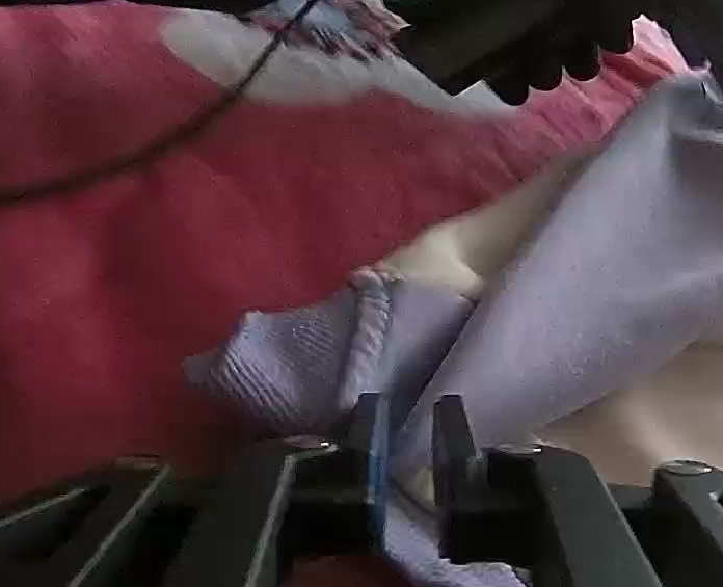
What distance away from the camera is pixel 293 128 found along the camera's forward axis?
1.006ft

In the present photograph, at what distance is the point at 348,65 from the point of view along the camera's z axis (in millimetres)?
377

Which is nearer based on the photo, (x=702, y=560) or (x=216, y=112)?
(x=702, y=560)

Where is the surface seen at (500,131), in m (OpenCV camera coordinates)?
(0.069, -0.081, 0.377)

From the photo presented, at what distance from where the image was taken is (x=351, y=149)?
12.29 inches

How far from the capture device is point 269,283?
0.230m

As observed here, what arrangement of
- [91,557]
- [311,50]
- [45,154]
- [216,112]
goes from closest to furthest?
[91,557]
[45,154]
[216,112]
[311,50]

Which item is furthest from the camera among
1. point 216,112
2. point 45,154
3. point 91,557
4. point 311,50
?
point 311,50

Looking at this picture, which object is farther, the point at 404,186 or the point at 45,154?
the point at 404,186

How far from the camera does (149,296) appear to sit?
0.207 m

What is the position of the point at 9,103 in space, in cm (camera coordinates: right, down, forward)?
(-12.2, -6.3, 24.0)

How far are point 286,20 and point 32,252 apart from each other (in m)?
0.242

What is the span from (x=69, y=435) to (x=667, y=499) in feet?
0.433

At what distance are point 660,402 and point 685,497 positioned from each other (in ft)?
0.558

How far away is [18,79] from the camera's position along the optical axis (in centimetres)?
25.1

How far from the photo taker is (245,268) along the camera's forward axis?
230mm

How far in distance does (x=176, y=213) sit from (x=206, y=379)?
0.234ft

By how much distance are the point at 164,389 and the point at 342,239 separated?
96mm

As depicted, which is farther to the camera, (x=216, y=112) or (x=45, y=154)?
(x=216, y=112)

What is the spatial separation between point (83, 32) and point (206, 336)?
0.571ft

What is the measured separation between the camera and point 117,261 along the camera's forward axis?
0.695 feet

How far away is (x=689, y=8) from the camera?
31.3cm

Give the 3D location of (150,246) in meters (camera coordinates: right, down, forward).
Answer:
(-0.062, -0.013, 0.221)
